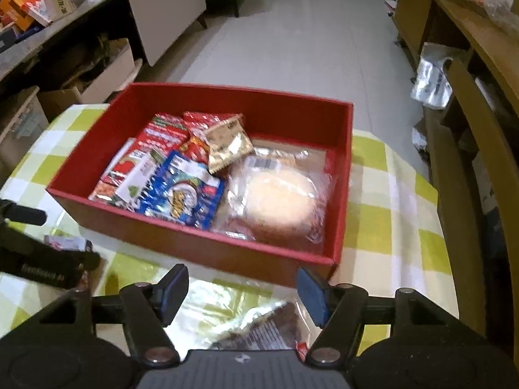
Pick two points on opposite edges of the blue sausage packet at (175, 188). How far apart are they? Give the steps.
True size ≈ 7.1 cm
Endpoints: (151, 179), (217, 205)
Size in pixels = √((217 − 151)² + (205 − 179)²) = 71 px
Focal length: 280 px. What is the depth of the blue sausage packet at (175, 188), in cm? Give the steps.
Depth = focal length × true size ÷ size in pixels = 280 × 7.1 ÷ 71 = 28.0 cm
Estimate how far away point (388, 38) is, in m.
1.078
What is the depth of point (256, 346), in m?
0.195
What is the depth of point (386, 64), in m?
0.923
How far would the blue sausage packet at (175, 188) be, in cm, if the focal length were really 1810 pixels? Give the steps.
Depth = focal length × true size ÷ size in pixels = 1810 × 7.1 ÷ 71 = 181.0 cm
